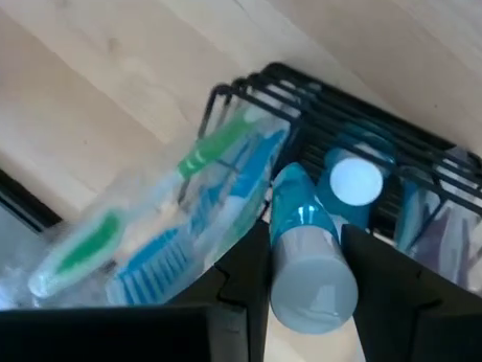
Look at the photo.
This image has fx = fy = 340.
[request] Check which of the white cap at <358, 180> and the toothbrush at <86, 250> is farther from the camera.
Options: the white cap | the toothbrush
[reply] the white cap
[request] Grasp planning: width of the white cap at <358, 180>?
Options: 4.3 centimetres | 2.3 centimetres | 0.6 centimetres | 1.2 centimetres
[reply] 2.3 centimetres
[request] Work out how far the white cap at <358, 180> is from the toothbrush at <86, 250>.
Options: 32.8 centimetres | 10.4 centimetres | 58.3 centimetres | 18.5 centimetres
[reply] 10.4 centimetres
